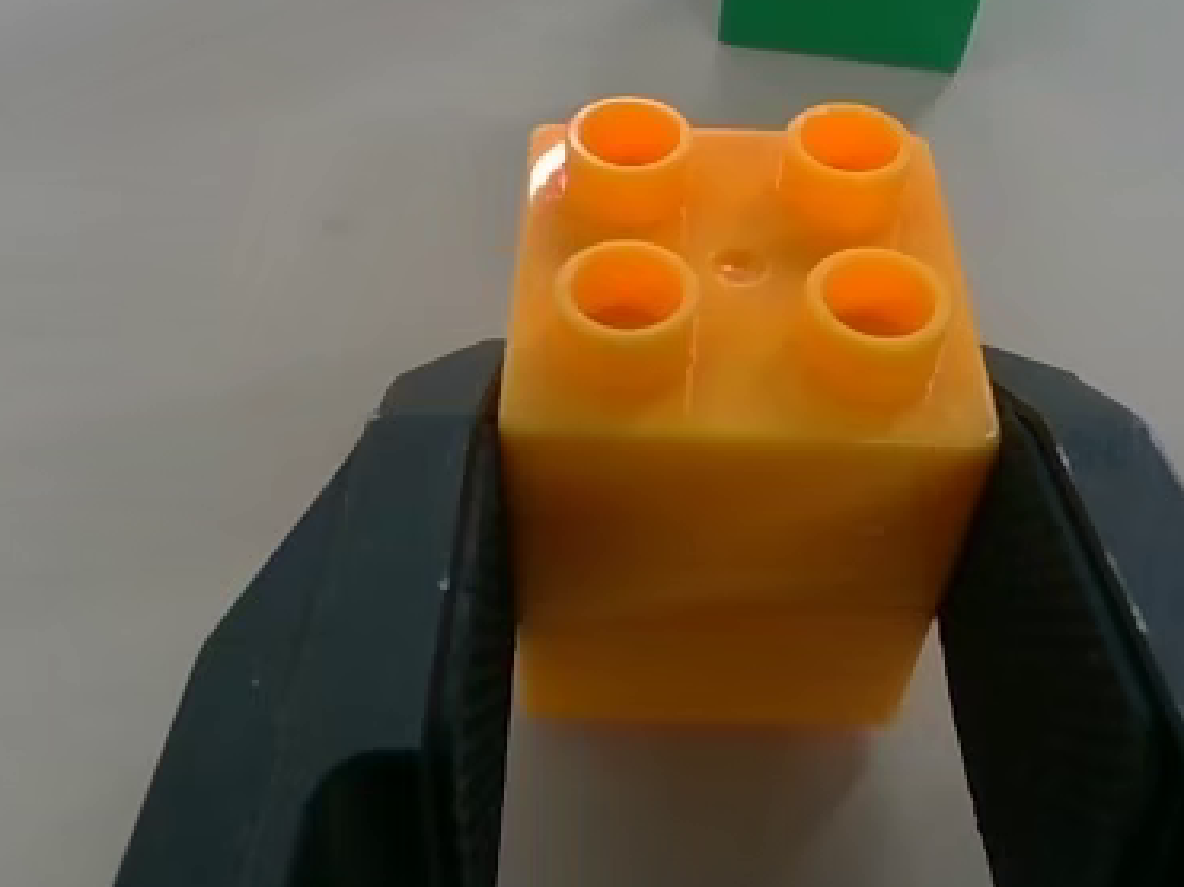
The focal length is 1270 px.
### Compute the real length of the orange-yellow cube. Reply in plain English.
around 4.5cm

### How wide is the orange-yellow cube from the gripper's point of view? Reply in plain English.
It's about 3.0cm across.

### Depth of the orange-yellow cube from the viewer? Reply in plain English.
I'd estimate 7.7cm.

